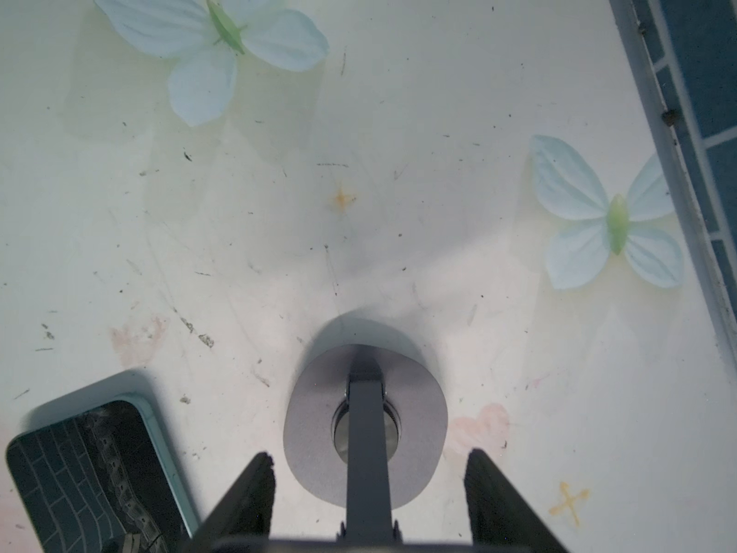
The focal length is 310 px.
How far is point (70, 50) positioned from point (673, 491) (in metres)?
0.410

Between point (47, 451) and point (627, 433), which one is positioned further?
point (627, 433)

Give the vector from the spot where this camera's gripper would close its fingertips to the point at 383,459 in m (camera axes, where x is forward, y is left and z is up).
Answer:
(0.014, -0.007, -0.005)

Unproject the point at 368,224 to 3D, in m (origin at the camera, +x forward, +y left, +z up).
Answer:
(0.175, 0.000, 0.026)

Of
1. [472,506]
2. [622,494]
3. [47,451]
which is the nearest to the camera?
[472,506]

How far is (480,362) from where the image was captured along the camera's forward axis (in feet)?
0.582

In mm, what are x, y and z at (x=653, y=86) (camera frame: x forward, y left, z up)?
(240, -212, 132)

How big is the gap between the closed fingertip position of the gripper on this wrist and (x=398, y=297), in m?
0.095

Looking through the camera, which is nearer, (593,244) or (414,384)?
(414,384)

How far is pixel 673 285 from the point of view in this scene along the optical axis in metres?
0.187

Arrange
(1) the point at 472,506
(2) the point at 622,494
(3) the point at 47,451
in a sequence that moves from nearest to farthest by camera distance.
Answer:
1. (1) the point at 472,506
2. (3) the point at 47,451
3. (2) the point at 622,494

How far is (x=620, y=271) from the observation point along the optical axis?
0.185 m

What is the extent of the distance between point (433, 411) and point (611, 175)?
164 mm

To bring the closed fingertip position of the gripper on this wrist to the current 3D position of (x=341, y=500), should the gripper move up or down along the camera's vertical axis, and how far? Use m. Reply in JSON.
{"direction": "down", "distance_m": 0.054}

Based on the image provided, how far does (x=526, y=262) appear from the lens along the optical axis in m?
0.181

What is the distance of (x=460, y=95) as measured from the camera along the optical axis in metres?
0.181

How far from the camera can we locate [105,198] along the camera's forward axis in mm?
164

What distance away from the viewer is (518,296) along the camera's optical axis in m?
0.180

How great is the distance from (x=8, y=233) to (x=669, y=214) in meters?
0.365

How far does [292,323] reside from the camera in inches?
6.70

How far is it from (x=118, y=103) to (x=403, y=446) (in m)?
0.224

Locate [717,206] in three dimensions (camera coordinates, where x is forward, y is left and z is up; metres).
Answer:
(0.229, -0.251, 0.047)

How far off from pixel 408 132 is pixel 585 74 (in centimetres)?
10.9

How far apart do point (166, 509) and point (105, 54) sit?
22.4 centimetres

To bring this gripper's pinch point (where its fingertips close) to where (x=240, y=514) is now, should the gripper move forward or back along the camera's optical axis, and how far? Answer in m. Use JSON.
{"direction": "back", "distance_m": 0.024}

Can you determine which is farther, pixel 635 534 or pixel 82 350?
pixel 635 534

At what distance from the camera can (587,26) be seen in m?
0.187
